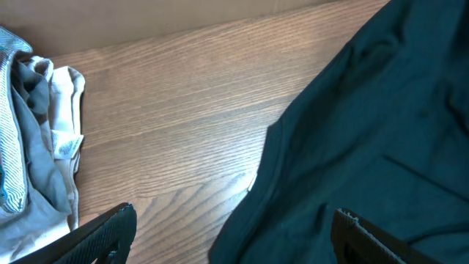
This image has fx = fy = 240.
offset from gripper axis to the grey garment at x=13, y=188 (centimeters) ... left by 19, then down by 6
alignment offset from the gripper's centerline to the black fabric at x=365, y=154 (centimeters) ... right by 18, then down by 10
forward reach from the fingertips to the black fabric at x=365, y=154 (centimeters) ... 21
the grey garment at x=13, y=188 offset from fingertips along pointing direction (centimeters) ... 9
